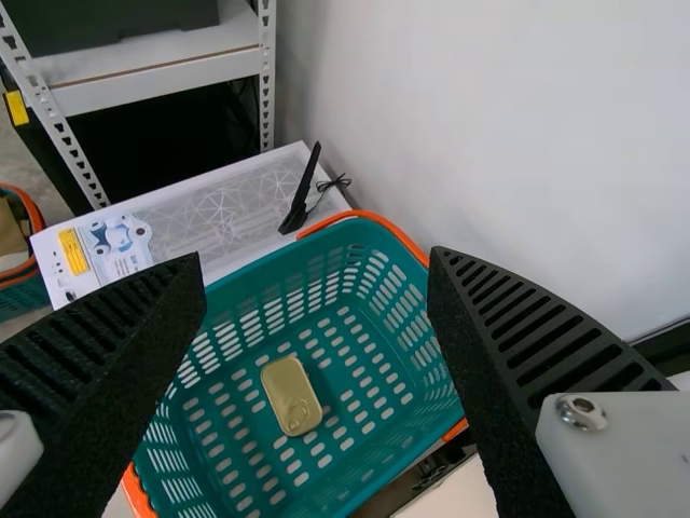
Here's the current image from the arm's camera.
distance pixel (506, 391) and pixel (638, 385)
[cm]
=> 2.3 cm
distance pixel (493, 134) and pixel (360, 304)
[cm]
=> 31.7 cm
distance pixel (615, 111) and pixel (201, 336)
[cm]
=> 50.8 cm
How much distance separates the camera from pixel (201, 336) (cm)?
=> 49.9 cm
What is the distance between the camera and pixel (493, 134) (cm)?
=> 55.6 cm
Give me the depth of pixel (360, 304). [cm]
=> 67.1 cm
